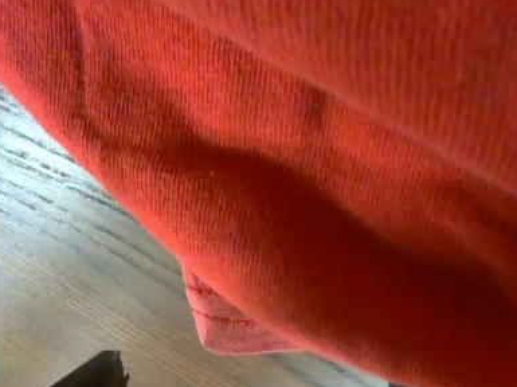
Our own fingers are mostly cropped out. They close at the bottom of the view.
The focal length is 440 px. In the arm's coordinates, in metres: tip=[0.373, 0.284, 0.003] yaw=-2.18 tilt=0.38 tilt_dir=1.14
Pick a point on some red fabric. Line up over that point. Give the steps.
Red fabric: pixel (337, 157)
Where the gripper would land: (271, 346)
Error right in the picture ≈ 0.011 m
Error up in the picture ≈ 0.048 m
Picture right, in the arm's axes = (cos(yaw), sin(yaw)) = (cos(-2.18), sin(-2.18)) = (-0.572, -0.820)
Picture up, in the arm's axes = (-sin(yaw), cos(yaw)) = (0.820, -0.572)
Move = error right * picture right + error up * picture up = 0.011 * (-0.572, -0.820) + 0.048 * (0.820, -0.572) = (0.033, -0.036) m
New position = tip + move = (0.373, 0.284) + (0.033, -0.036) = (0.406, 0.248) m
Distance to move = sqrt(0.033^2 + (-0.036)^2) = 0.049 m
Lined up already (within 0.02 m)? 0.049 >= 0.02, so no
